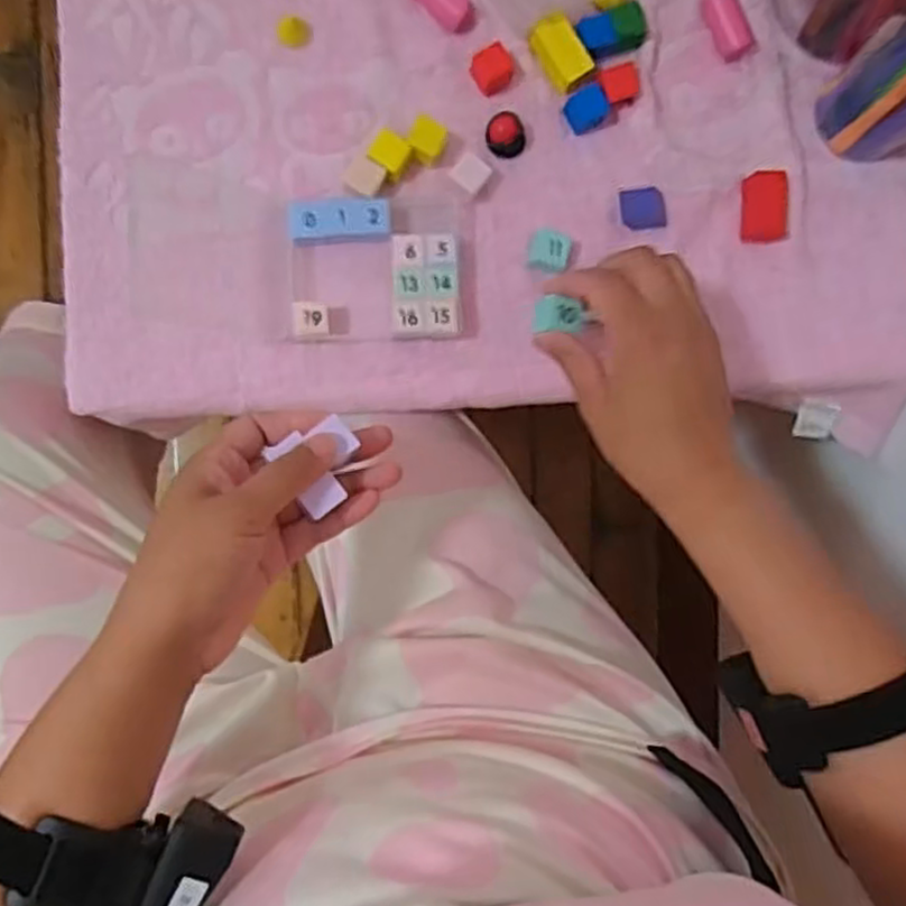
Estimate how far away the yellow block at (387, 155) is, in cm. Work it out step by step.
Edge pixels: (374, 136), (407, 169)
Physical span ~ 3.0 cm
Span in pixels = sqrt((407 - 374)**2 + (169 - 136)**2) = 47 px
Focal length ~ 810 px
Distance from the camera = focal length * physical span / span in pixels = 810 * 3.0 / 47 = 51.7 cm
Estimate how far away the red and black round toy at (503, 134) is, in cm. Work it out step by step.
Edge pixels: (505, 110), (505, 159)
Physical span ~ 3.2 cm
Span in pixels = 159 - 110 = 49 px
Distance from the camera = focal length * physical span / span in pixels = 810 * 3.2 / 49 = 52.9 cm
